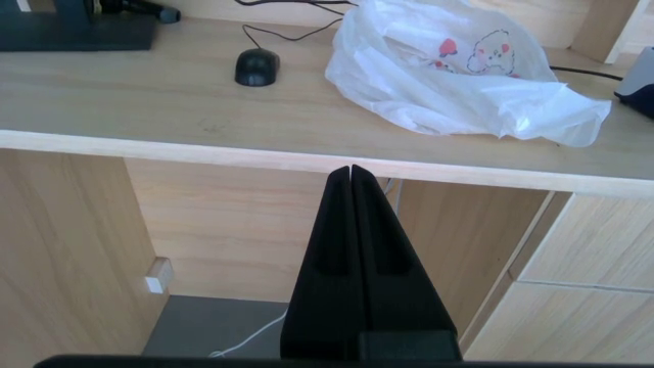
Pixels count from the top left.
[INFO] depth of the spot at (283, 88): 41.3 cm
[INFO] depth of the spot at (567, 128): 26.2 cm
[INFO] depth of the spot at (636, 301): 39.5 cm
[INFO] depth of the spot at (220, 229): 101.7 cm
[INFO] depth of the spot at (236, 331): 113.6 cm
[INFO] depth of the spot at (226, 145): 29.2 cm
